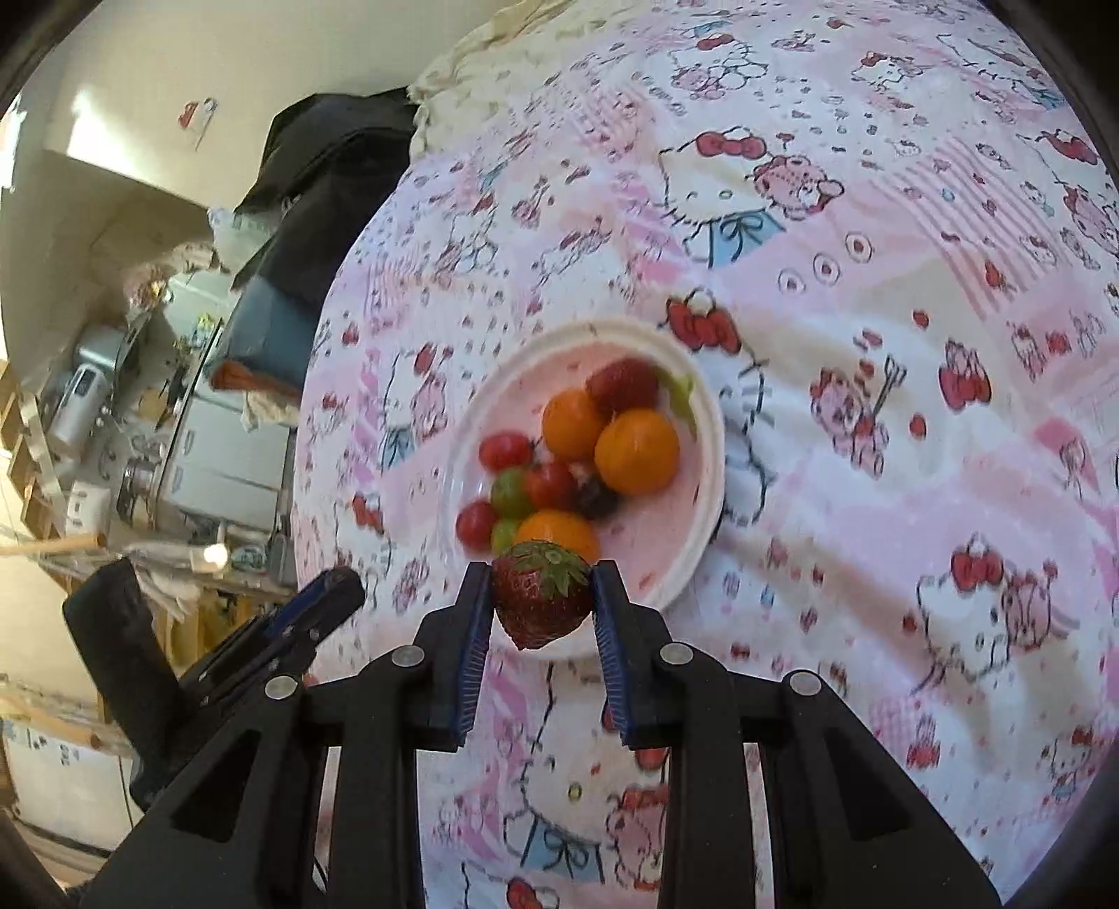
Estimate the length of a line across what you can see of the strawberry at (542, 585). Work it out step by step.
True span ≈ 3.0 cm
Opposite edges: (538, 540), (547, 643)
Span in pixels = √((547 − 538)² + (643 − 540)²) = 103 px
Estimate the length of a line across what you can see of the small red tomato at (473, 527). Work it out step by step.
True span ≈ 3.1 cm
Opposite edges: (468, 547), (482, 501)
Span in pixels = √((482 − 468)² + (547 − 501)²) = 48 px
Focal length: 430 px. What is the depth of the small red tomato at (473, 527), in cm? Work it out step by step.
Distance from the camera = focal length × true span / span in pixels = 430 × 3.1 / 48 = 27.8 cm
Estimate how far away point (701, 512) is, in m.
0.180
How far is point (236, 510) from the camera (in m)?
2.047
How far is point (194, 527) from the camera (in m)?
1.899
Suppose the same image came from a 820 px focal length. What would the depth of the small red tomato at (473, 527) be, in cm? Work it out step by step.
Distance from the camera = focal length × true span / span in pixels = 820 × 3.1 / 48 = 53.0 cm
